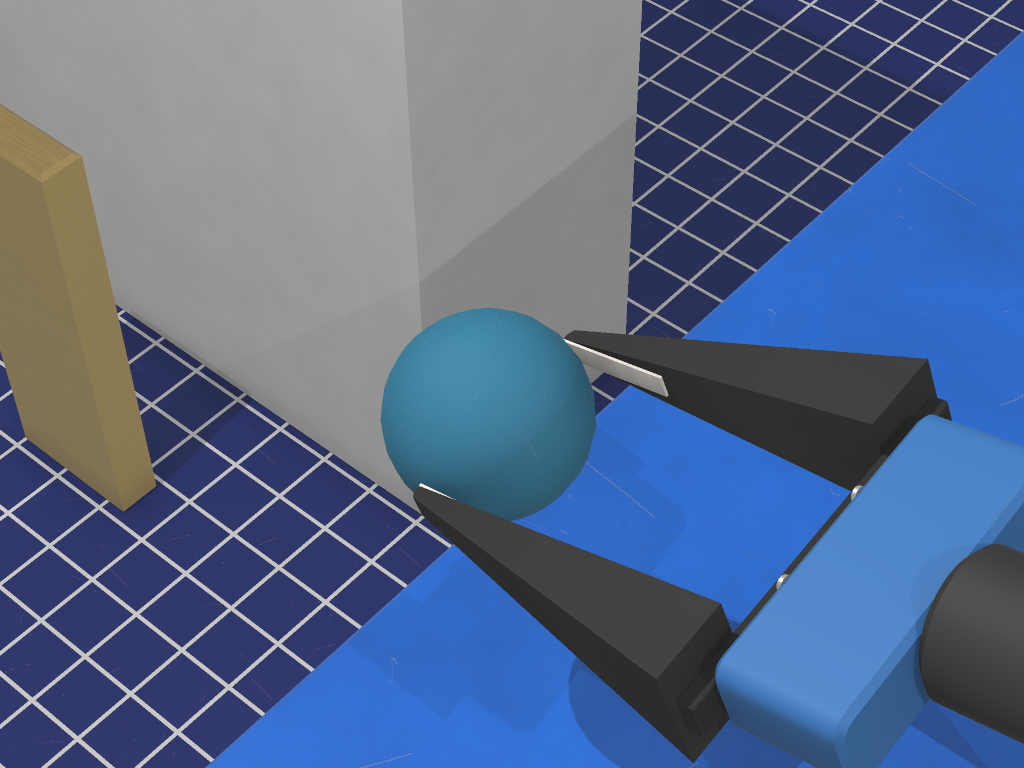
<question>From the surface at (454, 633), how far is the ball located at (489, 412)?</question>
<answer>144 millimetres</answer>
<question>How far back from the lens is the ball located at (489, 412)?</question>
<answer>565 millimetres</answer>
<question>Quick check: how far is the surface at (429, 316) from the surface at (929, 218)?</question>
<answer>700 millimetres</answer>
